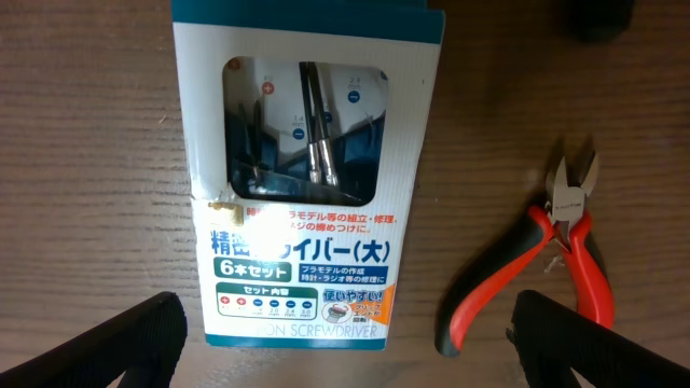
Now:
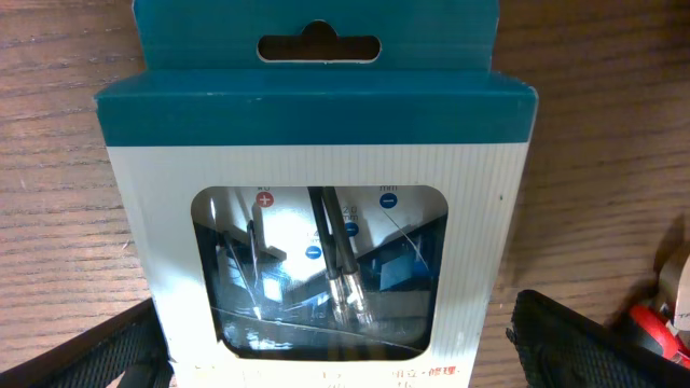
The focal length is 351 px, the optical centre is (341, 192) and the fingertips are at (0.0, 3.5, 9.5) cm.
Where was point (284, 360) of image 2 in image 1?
[271, 201]
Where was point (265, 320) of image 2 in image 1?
[262, 169]
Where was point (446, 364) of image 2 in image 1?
[387, 213]
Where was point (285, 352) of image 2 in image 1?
[272, 196]
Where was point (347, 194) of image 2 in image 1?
[326, 88]
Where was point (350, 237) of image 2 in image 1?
[327, 123]
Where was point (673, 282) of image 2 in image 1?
[552, 183]
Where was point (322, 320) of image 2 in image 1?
[301, 174]
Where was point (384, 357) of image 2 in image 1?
[341, 203]
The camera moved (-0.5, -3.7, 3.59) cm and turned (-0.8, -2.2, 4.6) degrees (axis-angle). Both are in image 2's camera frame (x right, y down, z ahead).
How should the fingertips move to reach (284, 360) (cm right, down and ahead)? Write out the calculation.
In image 1: (271, 201)
Lens distortion: small
With the camera's turn undone = (271, 201) rotated by (0.8, 2.2, -4.6) degrees = (286, 201)
Disparity in y = 201 − 360 = -159 px
Pixels from centre = 201 − 192 = 9 px
Depth = (focal length × move down − pixels from centre × move ahead) ÷ disparity = (351 × (-3.7) − 9 × 3.59) ÷ (-159) = (-1298.7 − 32.31) ÷ (-159) = -1331.01 ÷ (-159) = 8.4 cm
Right of the camera = (x − centre x) × depth ÷ focal length = (284 − 341) × 8.4 ÷ 351 = -1.4 cm
Down from the camera = (y − centre y) × depth ÷ focal length = (360 − 192) × 8.4 ÷ 351 = 4.0 cm
Offset = (right, down, depth) − fingertips = (-1.4, 4.0, 8.4) − (0.0, 3.5, 9.5) = (-1.4, 0.5, -1.1) cm
If I closed now, would that point be between the fingertips? yes
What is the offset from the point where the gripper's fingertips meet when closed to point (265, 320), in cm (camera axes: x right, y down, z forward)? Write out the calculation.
In image 1: (262, 169)
Lens distortion: small
With the camera's turn undone = (262, 169) rotated by (0.8, 2.2, -4.6) degrees = (274, 170)
Disparity in y = 170 − 320 = -150 px
Pixels from centre = 170 − 192 = -22 px
Depth = (focal length × move down − pixels from centre × move ahead) ÷ disparity = (351 × (-3.7) − (-22) × 3.59) ÷ (-150) = (-1298.7 − (-78.98)) ÷ (-150) = -1219.72 ÷ (-150) = 8.1 cm
Right of the camera = (x − centre x) × depth ÷ focal length = (265 − 341) × 8.1 ÷ 351 = -1.8 cm
Down from the camera = (y − centre y) × depth ÷ focal length = (320 − 192) × 8.1 ÷ 351 = 3.0 cm
Offset = (right, down, depth) − fingertips = (-1.8, 3.0, 8.1) − (0.0, 3.5, 9.5) = (-1.8, -0.5, -1.4) cm
If I closed now, would that point be between the fingertips? maybe
